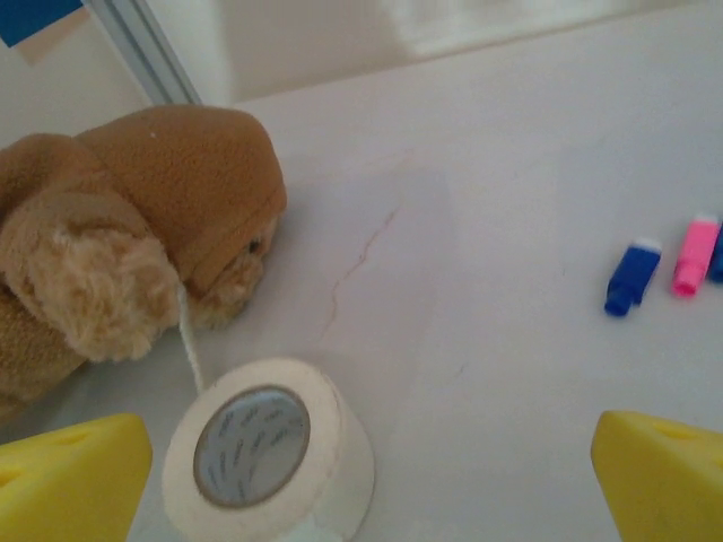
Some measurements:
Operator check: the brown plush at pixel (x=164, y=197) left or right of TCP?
Easy: left.
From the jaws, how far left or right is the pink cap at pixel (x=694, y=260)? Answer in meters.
Estimate: 0.130 meters right.
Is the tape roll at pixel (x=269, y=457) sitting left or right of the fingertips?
Left for the tape roll at pixel (x=269, y=457).
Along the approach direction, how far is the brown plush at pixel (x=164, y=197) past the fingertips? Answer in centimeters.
Something like 12.8 centimeters.
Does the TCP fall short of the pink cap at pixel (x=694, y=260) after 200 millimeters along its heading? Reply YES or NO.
NO
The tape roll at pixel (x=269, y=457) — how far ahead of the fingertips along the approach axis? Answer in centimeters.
6.1 centimeters ahead.
